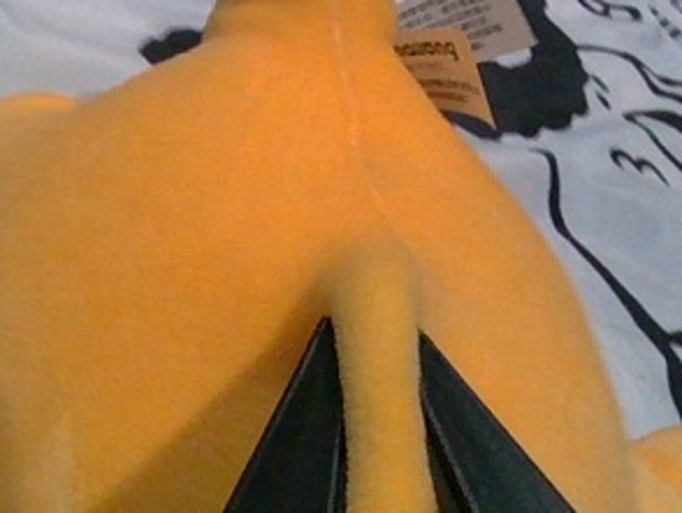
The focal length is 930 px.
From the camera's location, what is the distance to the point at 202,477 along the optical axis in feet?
0.34

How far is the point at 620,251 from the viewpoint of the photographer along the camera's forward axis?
0.45 metres

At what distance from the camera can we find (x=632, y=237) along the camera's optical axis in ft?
1.53

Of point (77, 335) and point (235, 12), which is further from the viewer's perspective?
point (235, 12)

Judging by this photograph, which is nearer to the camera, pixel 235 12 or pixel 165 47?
pixel 235 12

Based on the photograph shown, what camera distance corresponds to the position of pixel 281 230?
0.12 metres

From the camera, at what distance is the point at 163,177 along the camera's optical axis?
0.427ft

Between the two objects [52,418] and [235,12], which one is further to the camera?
[235,12]

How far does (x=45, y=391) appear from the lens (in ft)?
0.37

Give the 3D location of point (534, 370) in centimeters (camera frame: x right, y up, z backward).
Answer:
(2.5, -1.5, -12.5)

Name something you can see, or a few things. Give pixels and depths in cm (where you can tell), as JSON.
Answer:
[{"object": "plush", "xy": [242, 279], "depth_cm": 11.6}, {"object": "paper tag", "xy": [455, 40]}]

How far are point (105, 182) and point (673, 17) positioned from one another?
78.8 cm

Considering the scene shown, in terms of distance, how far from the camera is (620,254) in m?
0.45

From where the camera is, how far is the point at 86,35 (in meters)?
0.36

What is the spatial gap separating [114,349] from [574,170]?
1.351 feet

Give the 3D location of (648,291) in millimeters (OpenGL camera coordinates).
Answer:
(141, -15, -437)

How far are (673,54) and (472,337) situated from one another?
0.70 metres

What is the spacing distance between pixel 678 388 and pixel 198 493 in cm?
32.2
